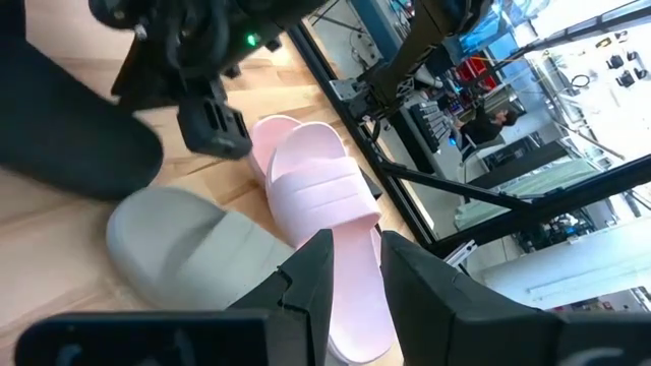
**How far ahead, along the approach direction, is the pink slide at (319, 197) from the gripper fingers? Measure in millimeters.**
The gripper's remaining advance to be level with the pink slide at (319, 197) is 206 millimeters.

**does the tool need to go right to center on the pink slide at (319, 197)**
no

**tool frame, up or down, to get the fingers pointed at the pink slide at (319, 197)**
To aim directly at the pink slide at (319, 197), the end effector must shift, in its own frame, down.

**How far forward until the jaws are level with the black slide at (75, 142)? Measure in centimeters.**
Moving straight along its axis, the tool tip reaches the level of the black slide at (75, 142) after 13.9 centimeters.

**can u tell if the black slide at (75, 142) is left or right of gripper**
With the gripper as reference, the black slide at (75, 142) sits to the left.

